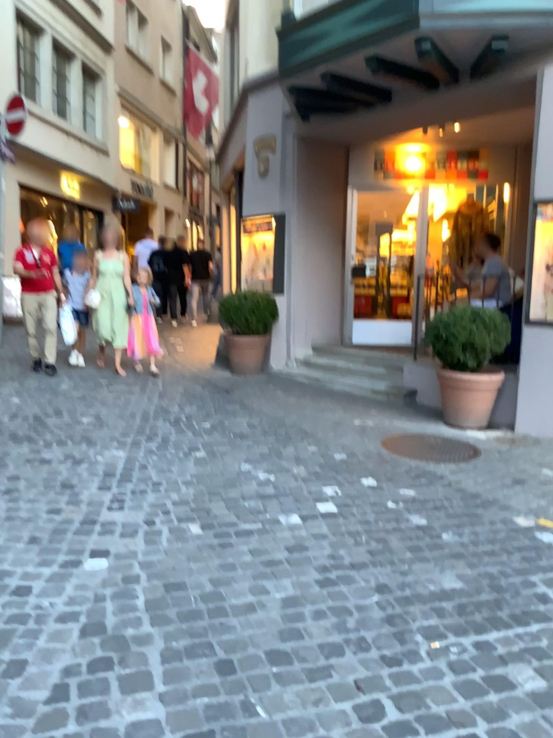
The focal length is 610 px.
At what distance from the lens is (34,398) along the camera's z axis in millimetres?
4914

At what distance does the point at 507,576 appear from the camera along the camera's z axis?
262cm

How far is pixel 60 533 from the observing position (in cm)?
289

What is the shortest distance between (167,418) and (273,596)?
2.57 meters

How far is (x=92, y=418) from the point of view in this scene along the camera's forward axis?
4.61 meters

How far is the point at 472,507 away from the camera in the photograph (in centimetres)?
339

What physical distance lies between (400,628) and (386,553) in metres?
0.60

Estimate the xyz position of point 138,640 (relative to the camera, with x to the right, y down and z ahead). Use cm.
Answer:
(-46, 94, 206)

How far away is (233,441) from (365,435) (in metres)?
1.02

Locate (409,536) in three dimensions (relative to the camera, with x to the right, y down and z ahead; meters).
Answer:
(0.66, 0.86, 3.00)

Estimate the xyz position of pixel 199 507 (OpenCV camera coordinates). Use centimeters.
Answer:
(-41, 79, 327)

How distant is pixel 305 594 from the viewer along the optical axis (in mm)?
2428

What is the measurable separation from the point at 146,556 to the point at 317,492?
3.81 feet

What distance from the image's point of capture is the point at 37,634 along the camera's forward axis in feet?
6.84

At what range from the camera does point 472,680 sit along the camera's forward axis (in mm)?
1945

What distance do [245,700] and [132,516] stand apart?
152cm

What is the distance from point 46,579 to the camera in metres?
2.45

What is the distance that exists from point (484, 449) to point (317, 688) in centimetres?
304
